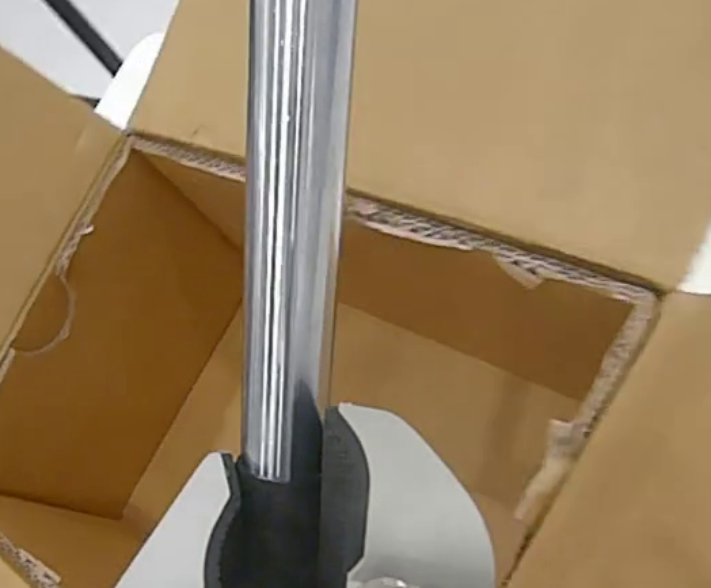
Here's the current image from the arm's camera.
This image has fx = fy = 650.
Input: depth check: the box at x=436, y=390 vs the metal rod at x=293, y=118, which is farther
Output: The box
